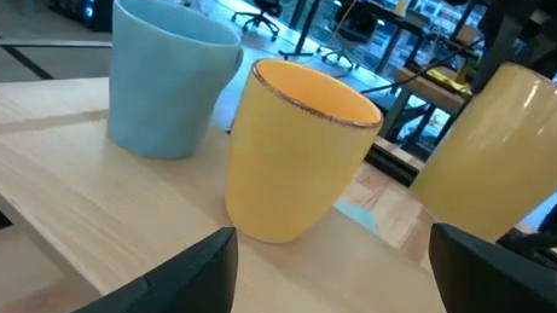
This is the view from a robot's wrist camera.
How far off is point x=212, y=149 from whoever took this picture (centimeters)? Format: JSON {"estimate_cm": 35.0}
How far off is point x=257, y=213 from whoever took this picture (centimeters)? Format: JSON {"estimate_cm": 25.4}
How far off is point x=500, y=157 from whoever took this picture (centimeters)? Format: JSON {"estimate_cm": 26.6}
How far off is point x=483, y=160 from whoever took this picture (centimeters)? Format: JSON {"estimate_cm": 27.4}
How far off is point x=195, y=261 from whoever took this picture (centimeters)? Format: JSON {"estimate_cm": 8.1}
